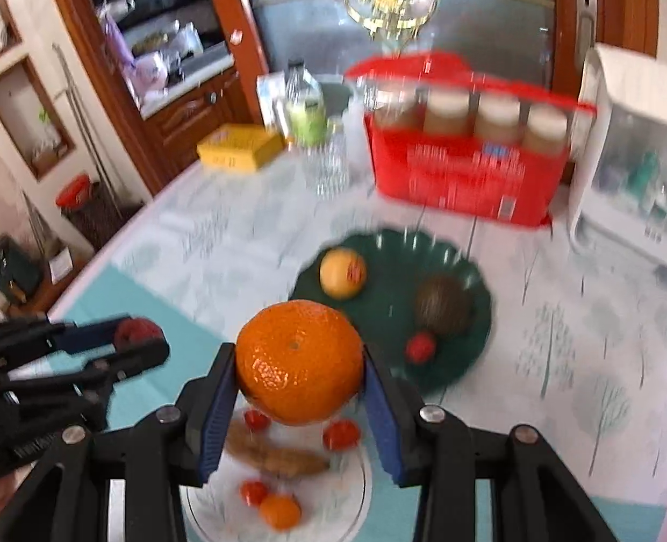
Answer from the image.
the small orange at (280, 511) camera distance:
23.6 centimeters
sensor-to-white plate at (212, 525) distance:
25.1 centimeters
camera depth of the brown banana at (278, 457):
27.2 centimeters
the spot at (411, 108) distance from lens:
37.6 centimeters
